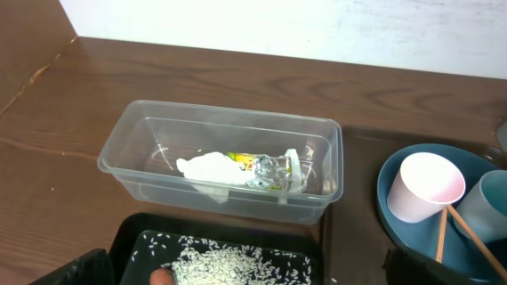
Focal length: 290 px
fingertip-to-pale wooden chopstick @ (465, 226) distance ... 40 centimeters.
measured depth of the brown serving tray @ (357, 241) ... 40 centimeters.
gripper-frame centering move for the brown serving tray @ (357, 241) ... Right 15 centimeters, then down 21 centimeters.
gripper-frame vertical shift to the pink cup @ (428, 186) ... Down 13 centimeters.
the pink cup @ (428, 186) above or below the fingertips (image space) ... Above.
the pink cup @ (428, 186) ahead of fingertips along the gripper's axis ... 27 centimeters.
